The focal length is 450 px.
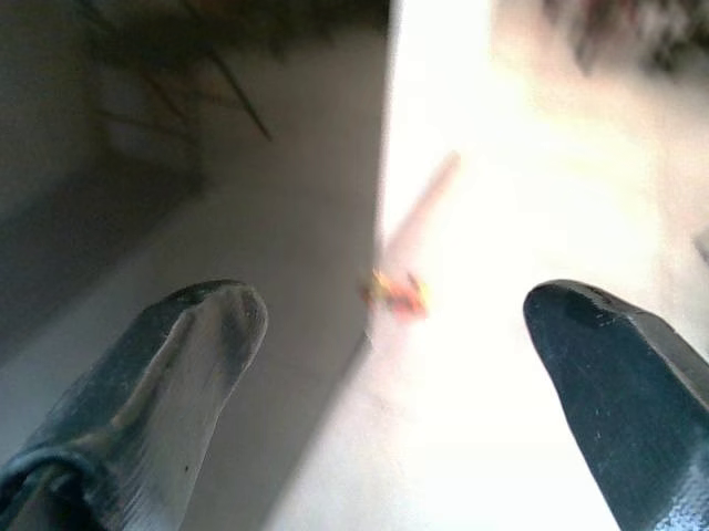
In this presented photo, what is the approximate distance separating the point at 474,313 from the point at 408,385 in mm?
218

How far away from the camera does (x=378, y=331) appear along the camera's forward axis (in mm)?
910

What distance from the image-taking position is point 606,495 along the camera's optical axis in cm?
7.5

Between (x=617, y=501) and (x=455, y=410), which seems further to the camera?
(x=455, y=410)

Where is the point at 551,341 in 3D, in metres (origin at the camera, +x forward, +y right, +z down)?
(0.094, 0.041, 0.017)

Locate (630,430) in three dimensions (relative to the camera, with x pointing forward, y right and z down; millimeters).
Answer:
(70, 44, 27)

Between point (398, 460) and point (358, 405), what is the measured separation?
0.12 meters

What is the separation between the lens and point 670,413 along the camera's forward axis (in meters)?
0.06

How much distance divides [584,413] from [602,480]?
0.43 inches

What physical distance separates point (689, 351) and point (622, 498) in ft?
0.09

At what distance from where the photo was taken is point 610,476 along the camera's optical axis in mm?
74

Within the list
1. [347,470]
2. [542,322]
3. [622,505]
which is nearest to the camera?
[622,505]

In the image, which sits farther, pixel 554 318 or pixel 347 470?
pixel 347 470

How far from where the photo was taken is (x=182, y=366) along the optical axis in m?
0.07

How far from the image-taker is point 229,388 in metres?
0.09

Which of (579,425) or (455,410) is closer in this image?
(579,425)

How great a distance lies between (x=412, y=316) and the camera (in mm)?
937

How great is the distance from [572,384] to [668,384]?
23 millimetres

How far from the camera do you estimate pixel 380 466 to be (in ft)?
2.47

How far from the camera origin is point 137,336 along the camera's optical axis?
0.228 feet

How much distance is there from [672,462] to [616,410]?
10 millimetres

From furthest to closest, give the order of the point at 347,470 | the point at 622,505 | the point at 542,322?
the point at 347,470 > the point at 542,322 > the point at 622,505

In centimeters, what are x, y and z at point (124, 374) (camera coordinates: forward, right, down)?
(6.2, -3.2, 1.6)
